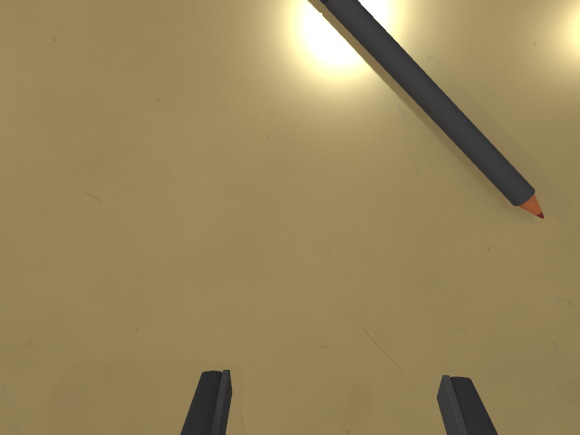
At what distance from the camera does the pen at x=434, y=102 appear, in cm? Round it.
about 19 cm
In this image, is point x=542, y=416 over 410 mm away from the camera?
no
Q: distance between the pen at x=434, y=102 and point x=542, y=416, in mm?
about 160 mm
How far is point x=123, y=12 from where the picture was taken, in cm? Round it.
about 19 cm
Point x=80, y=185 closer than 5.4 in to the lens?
no
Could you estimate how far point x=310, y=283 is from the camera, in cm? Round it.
about 21 cm
